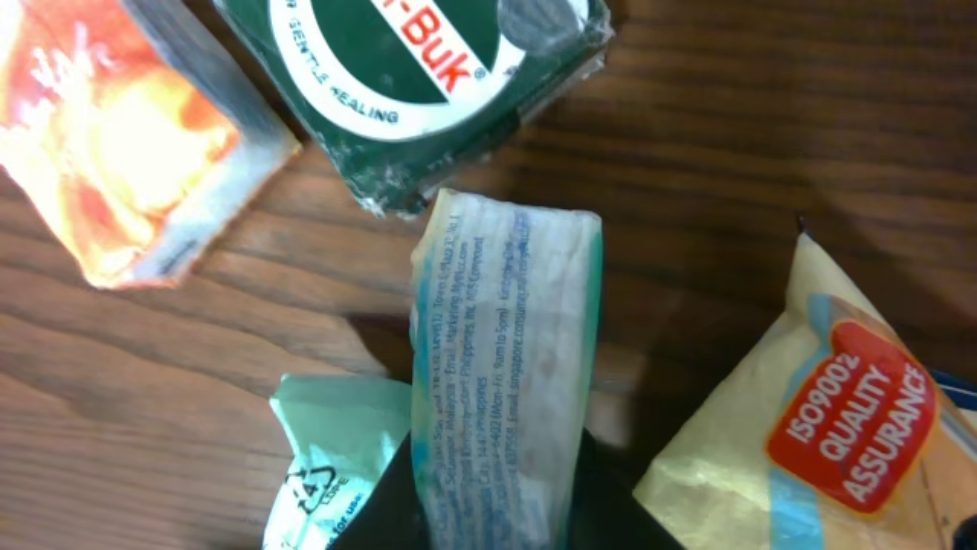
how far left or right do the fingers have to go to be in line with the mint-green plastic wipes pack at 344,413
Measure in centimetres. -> 3 left
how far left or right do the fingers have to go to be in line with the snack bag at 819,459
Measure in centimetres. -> 6 right
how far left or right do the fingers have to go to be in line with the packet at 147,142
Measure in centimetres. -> 7 left
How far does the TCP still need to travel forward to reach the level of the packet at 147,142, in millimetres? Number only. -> 29
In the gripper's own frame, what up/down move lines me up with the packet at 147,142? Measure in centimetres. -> 5 up
